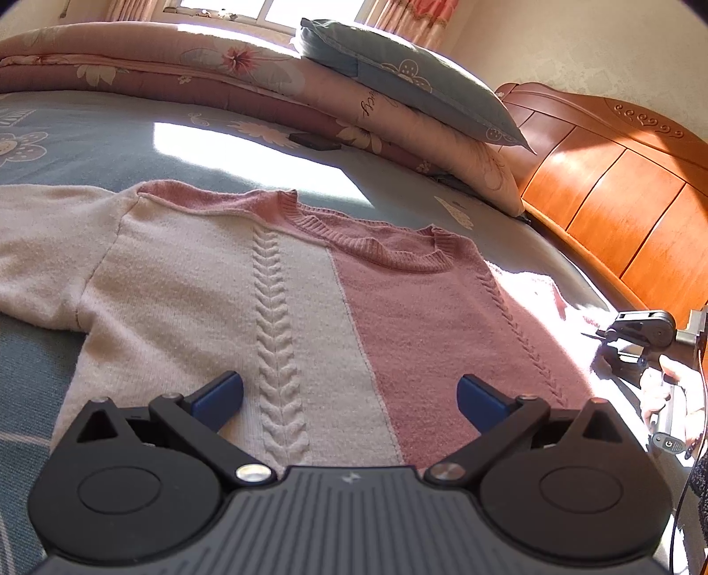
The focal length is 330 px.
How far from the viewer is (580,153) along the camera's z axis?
86.6 cm

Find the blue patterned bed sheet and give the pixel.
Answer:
(89, 146)

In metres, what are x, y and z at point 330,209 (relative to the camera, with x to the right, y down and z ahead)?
(-0.023, -0.100, 0.361)

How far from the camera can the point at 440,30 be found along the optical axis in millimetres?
1661

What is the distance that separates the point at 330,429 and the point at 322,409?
1.1 centimetres

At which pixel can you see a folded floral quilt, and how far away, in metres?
[199, 67], 0.568 metres

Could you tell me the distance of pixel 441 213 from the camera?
54.7 centimetres

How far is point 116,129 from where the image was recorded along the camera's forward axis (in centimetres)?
33.6

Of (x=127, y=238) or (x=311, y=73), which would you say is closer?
(x=127, y=238)

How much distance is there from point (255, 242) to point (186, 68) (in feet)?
2.21

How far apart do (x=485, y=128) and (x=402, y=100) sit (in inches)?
9.81

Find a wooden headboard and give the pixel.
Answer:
(620, 186)

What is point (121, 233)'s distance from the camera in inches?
6.76

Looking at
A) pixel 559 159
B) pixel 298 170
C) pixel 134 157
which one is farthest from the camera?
pixel 559 159

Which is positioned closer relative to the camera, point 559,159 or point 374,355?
point 374,355

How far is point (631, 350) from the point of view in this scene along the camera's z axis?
0.978 feet

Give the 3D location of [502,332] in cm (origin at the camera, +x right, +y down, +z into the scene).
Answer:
(13.7, 3.1, 27.8)

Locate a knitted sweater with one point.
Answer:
[310, 301]

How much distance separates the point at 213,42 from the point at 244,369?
78.0 cm

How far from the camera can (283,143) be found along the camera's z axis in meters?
0.54

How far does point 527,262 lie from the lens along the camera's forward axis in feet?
1.82

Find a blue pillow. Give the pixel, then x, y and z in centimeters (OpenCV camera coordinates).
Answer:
(412, 84), at (14.9, -52.3, 67.4)
